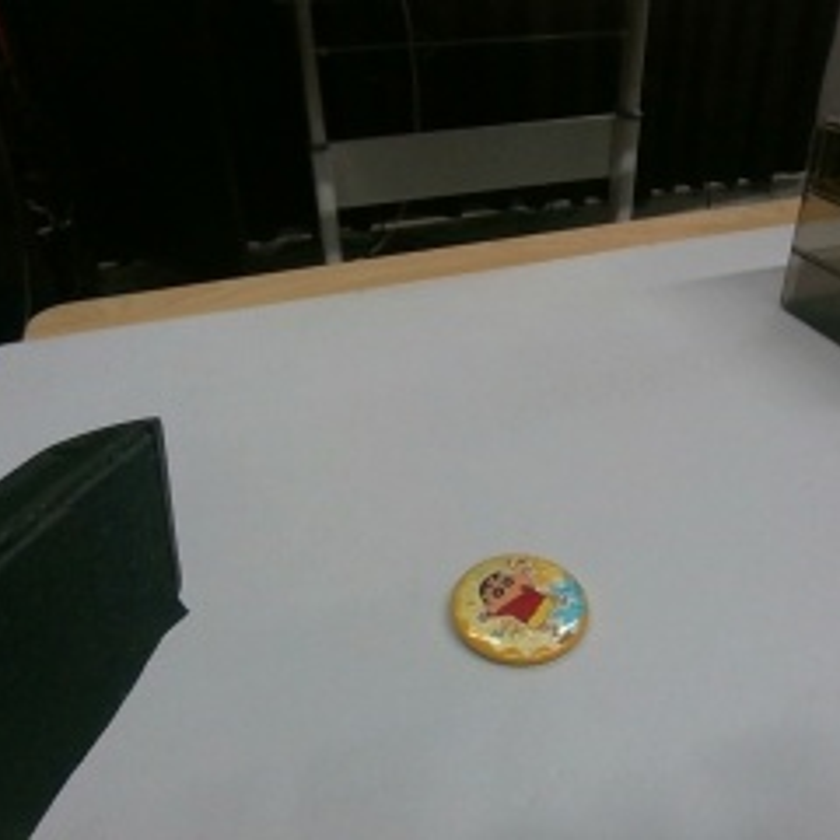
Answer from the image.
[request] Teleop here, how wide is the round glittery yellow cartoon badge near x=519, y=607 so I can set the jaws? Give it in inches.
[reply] About 1.7 in
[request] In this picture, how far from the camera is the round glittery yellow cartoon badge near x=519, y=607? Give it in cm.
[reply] About 24.3 cm
